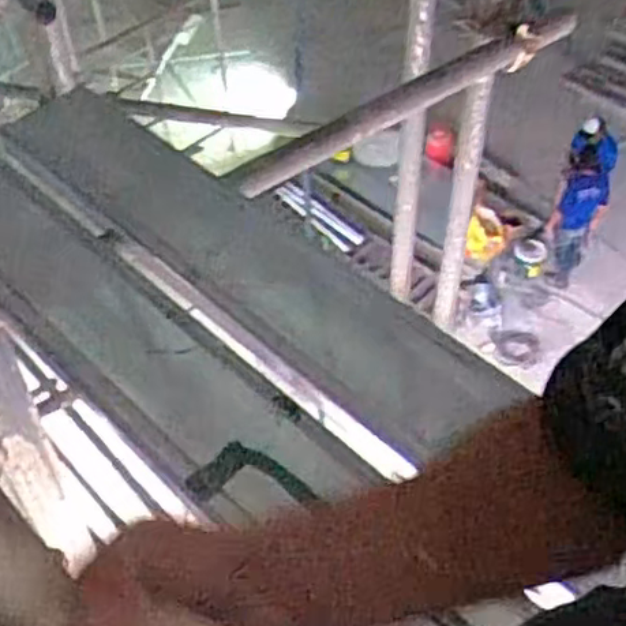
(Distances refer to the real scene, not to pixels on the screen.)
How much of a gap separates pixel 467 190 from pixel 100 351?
98.5 centimetres

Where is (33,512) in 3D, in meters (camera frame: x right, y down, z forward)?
(-0.641, 0.457, 1.965)

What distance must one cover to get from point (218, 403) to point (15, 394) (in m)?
0.944

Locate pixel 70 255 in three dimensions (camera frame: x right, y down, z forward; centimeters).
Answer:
(-27.6, -6.5, 98.2)

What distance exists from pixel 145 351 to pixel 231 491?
0.741ft

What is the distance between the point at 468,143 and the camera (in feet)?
5.430

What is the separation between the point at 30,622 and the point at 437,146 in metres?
1.723

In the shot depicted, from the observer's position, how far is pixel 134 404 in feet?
3.277

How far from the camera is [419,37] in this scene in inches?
63.59

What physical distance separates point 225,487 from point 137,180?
1.064m

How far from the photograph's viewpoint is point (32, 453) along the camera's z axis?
1893 mm

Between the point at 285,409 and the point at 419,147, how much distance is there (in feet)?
3.224

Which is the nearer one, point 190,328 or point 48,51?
point 190,328

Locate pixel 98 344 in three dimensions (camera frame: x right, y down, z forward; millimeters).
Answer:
(-240, 35, 968)

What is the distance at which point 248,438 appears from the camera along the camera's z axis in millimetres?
1058

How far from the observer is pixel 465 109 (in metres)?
1.663

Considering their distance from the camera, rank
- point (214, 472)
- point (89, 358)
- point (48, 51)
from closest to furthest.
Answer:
point (214, 472), point (89, 358), point (48, 51)

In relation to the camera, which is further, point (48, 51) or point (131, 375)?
point (48, 51)

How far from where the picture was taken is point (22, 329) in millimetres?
984

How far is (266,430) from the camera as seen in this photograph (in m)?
1.050

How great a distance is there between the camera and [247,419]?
1046mm

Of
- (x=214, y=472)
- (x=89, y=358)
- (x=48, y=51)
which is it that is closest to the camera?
(x=214, y=472)
